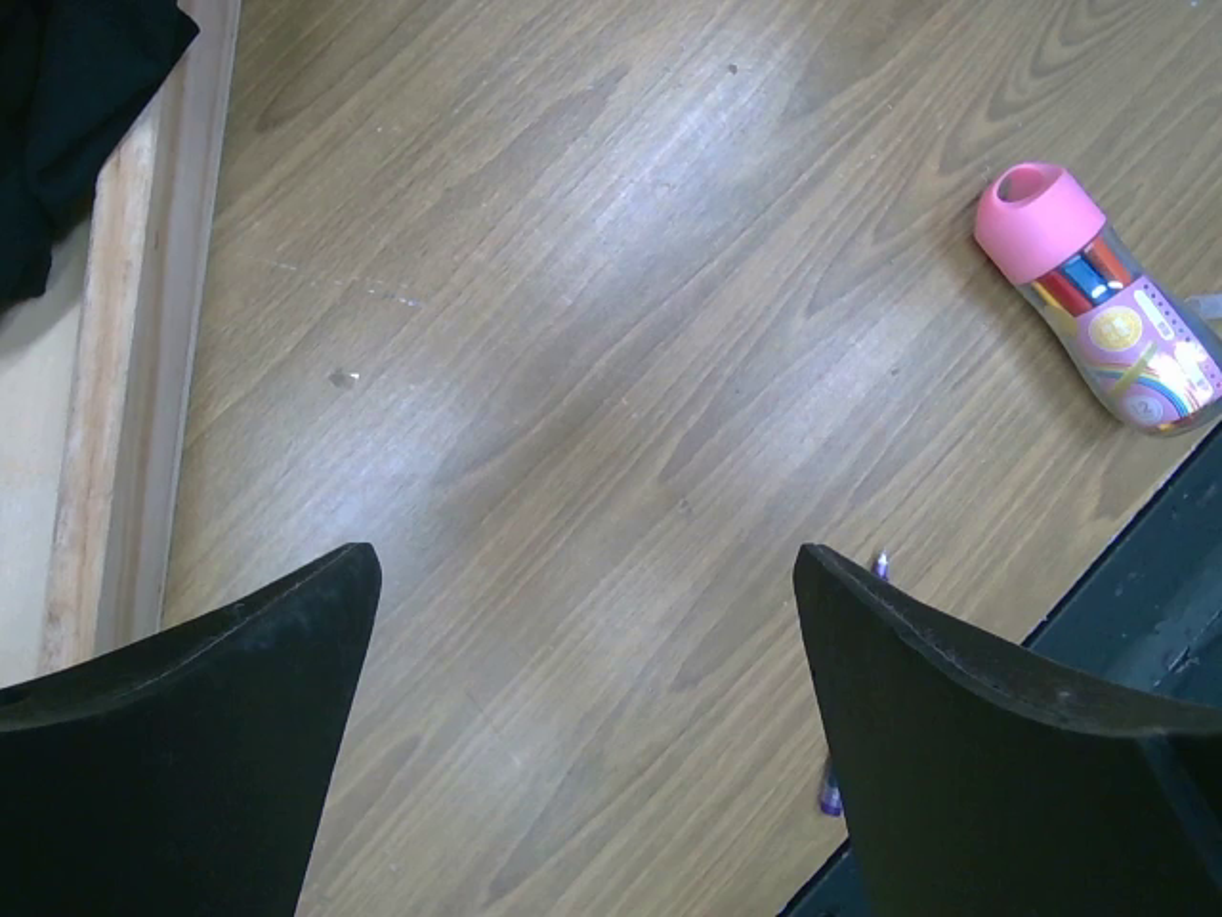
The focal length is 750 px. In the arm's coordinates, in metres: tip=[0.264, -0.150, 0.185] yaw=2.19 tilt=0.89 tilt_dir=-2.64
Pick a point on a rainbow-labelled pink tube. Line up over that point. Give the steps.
Rainbow-labelled pink tube: at (1148, 354)
Where the gripper would land: (548, 515)
Error right in the image ≈ 0.250 m
Error up in the image ≈ 0.066 m
Image right, in the arm's axes = (cos(yaw), sin(yaw)) = (cos(2.19), sin(2.19)) = (-0.580, 0.814)
Image up, in the arm's axes = (-sin(yaw), cos(yaw)) = (-0.814, -0.580)
Move = error right × image right + error up × image up = 0.250 × (-0.580, 0.814) + 0.066 × (-0.814, -0.580) = (-0.199, 0.165) m
Goal = tip + move = (0.264, -0.150) + (-0.199, 0.165) = (0.065, 0.015) m
Length of the move = √((-0.199)² + 0.165²) = 0.259 m
Lined up before the move (within 0.02 m)? 0.259 ≥ 0.02, so no
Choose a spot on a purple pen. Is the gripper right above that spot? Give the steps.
Purple pen: at (825, 803)
Where the gripper would land: (548, 515)
Error right in the image ≈ 0.124 m
Error up in the image ≈ -0.133 m
Image right, in the arm's axes = (cos(yaw), sin(yaw)) = (cos(2.19), sin(2.19)) = (-0.580, 0.814)
Image up, in the arm's axes = (-sin(yaw), cos(yaw)) = (-0.814, -0.580)
Move = error right × image right + error up × image up = 0.124 × (-0.580, 0.814) + (-0.133) × (-0.814, -0.580) = (0.036, 0.178) m
Goal = tip + move = (0.264, -0.150) + (0.036, 0.178) = (0.300, 0.028) m
Length of the move = √(0.036² + 0.178²) = 0.182 m
Lined up (within 0.02 m)? 0.182 ≥ 0.02, so no
